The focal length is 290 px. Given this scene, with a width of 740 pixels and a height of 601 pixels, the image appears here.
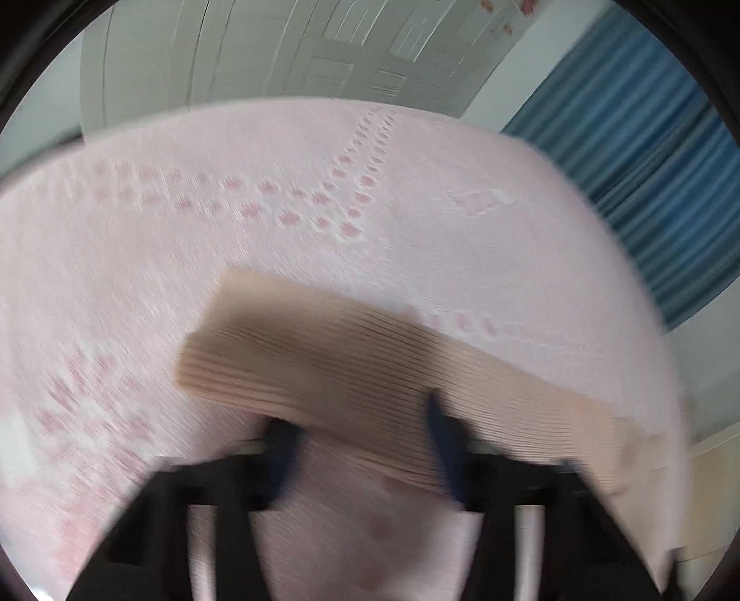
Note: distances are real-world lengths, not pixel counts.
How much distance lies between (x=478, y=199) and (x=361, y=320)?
9.82 inches

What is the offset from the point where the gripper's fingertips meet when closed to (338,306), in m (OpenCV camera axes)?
(-0.013, -0.041, 0.002)

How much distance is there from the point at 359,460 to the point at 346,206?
156mm

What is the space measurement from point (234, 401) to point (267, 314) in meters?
0.041

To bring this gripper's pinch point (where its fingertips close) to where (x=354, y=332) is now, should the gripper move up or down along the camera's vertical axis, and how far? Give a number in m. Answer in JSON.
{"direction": "up", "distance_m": 0.030}

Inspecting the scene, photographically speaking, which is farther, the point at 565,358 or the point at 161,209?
the point at 565,358

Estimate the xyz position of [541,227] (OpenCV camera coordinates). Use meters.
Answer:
(0.272, -0.145, 0.363)

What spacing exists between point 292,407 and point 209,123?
239mm

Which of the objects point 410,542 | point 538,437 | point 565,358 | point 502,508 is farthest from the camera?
point 565,358

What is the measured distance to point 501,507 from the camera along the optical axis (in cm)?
5.1

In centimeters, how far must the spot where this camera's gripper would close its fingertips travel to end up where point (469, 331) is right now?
8.6

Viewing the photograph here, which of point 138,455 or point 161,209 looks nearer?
point 138,455

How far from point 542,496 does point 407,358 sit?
89 millimetres

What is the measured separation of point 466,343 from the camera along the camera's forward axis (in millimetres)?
169

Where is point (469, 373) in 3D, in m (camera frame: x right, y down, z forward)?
(0.060, 0.030, 0.155)

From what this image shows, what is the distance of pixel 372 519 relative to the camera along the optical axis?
9.9cm

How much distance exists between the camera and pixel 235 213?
0.142 meters

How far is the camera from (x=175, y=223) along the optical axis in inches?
4.81

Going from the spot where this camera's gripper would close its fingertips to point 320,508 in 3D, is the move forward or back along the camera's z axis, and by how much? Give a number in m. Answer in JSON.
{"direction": "back", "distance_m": 0.036}

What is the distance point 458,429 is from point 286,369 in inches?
2.61

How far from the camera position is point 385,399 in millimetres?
117

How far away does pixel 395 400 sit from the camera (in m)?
0.119

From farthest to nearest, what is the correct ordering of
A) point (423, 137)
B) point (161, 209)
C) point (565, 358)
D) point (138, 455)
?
point (423, 137) → point (565, 358) → point (161, 209) → point (138, 455)

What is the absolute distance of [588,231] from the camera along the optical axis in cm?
61.1

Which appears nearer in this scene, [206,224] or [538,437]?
[206,224]

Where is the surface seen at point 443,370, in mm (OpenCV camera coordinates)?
(41, 26, 145)

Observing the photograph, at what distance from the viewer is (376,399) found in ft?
0.376
